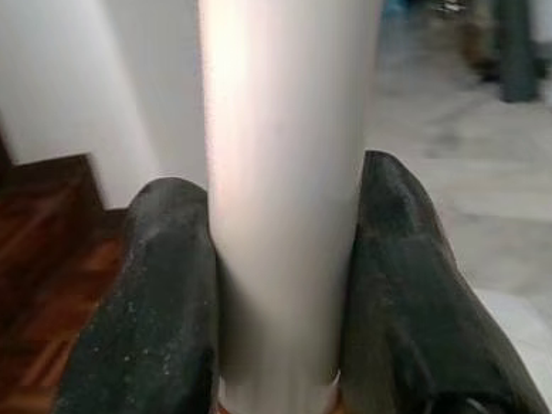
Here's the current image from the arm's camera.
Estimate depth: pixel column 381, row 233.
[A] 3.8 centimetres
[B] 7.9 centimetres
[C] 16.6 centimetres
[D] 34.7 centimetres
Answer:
B
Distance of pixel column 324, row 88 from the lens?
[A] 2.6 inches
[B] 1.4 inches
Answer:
A
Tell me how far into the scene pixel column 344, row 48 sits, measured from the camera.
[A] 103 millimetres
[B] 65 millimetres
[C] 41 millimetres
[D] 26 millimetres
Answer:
B
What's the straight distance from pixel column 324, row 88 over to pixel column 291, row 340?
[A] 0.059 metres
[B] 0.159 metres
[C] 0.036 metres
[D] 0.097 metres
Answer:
C
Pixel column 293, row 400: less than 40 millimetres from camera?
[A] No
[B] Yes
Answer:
A
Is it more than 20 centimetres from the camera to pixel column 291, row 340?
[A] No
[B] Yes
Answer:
A
